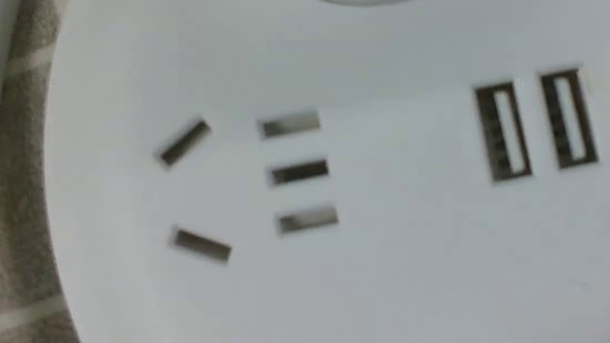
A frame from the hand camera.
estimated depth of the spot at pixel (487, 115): 12.5 cm.
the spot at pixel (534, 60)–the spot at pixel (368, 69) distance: 2.1 cm.
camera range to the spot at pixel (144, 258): 13.2 cm.
